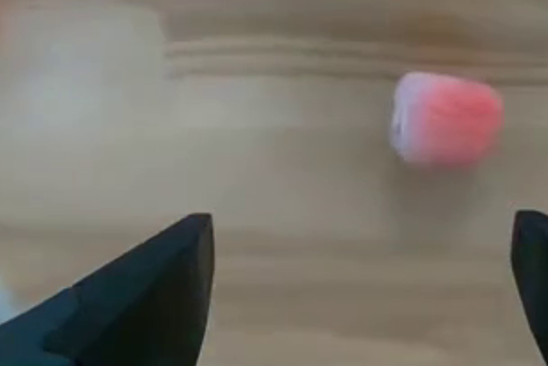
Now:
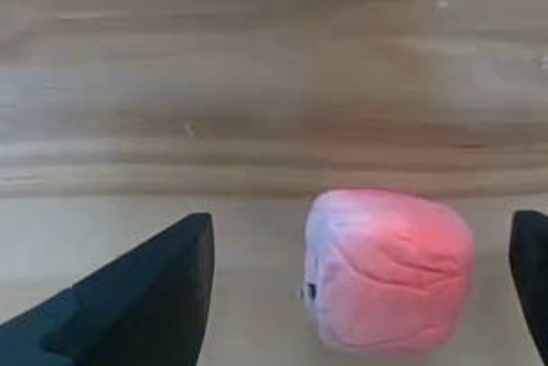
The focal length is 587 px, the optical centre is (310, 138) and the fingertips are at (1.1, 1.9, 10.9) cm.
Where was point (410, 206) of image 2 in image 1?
[463, 86]
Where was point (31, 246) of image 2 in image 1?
[220, 107]
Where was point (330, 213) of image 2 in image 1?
[411, 88]
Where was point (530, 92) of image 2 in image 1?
out of view
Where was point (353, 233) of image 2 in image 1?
[424, 100]
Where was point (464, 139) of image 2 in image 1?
[503, 45]
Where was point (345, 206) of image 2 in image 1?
[420, 84]
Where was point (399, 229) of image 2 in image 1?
[455, 99]
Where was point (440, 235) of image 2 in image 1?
[483, 103]
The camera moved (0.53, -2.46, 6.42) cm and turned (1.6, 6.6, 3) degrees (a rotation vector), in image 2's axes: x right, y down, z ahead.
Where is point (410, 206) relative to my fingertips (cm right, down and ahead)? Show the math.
Match in image 1: (463, 86)
Lens distortion: small
Without the rotation = (463, 86) rotated by (-1.6, -6.6, -3) degrees = (390, 97)
Disparity in y = 97 − 206 = -109 px
Pixels from centre = 97 − 138 = -41 px
Depth = (focal length × move down − pixels from centre × move ahead) / disparity = (587 × (-2.46) − (-41) × 6.42) / (-109) = (-1444.02 − (-263.22)) / (-109) = -1180.8 / (-109) = 10.8 cm
Right of the camera = (x − centre x) × depth / focal length = (410 − 310) × 10.8 / 587 = 1.8 cm
Down from the camera = (y − centre y) × depth / focal length = (206 − 138) × 10.8 / 587 = 1.3 cm
Offset = (right, down, depth) − fingertips = (1.8, 1.3, 10.8) − (1.1, 1.9, 10.9) = (0.7, -0.6, -0.1) cm
Between the fingers? yes
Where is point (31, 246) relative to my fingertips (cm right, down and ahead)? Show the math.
Match in image 1: (220, 107)
Lens distortion: small
Without the rotation = (220, 107) rotated by (-1.6, -6.6, -3) degrees = (148, 130)
Disparity in x = 148 − 31 = 117 px
Pixels from centre = 148 − 310 = -162 px
Depth = (focal length × move right − pixels from centre × move ahead) / disparity = (587 × 0.53 − (-162) × 6.42) / 117 = (311.11 − (-1040.04)) / 117 = 1351.15 / 117 = 11.5 cm
Right of the camera = (x − centre x) × depth / focal length = (31 − 310) × 11.5 / 587 = -5.5 cm
Down from the camera = (y − centre y) × depth / focal length = (246 − 138) × 11.5 / 587 = 2.1 cm
Offset = (right, down, depth) − fingertips = (-5.5, 2.1, 11.5) − (1.1, 1.9, 10.9) = (-6.6, 0.2, 0.6) cm
Between the fingers? no
